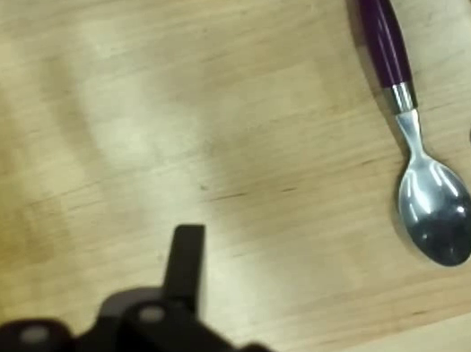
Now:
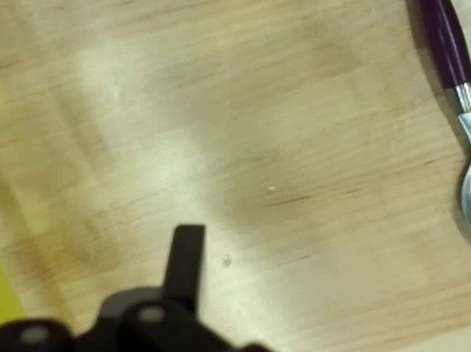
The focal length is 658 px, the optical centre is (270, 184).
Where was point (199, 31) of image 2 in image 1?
[136, 23]
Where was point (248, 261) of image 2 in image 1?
hidden
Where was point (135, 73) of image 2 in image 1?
[71, 63]
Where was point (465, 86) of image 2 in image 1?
[401, 86]
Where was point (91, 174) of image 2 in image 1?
[24, 163]
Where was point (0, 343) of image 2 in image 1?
on the gripper
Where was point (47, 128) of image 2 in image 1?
out of view
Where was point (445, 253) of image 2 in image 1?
[382, 255]
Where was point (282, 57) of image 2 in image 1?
[220, 52]
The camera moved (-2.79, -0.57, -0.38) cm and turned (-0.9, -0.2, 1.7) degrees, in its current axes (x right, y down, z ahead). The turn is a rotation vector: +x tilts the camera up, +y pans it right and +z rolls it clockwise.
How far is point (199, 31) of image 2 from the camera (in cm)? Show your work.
In image 1: (136, 23)
Lens distortion: small
Without the rotation = (136, 23) rotated by (0.9, 0.2, -1.7) degrees = (133, 16)
Disparity in x = 133 - 199 = -66 px
Pixels from centre = 133 - 270 = -137 px
Depth = (focal length · move right - pixels from centre · move ahead) / disparity = (658 · (-2.79) - (-137) · (-0.38)) / (-66) = (-1835.82 - 52.06) / (-66) = -1887.88 / (-66) = 28.6 cm
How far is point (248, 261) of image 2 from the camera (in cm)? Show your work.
In image 1: hidden, so can't triangulate
Estimated depth ≈ 30.4 cm
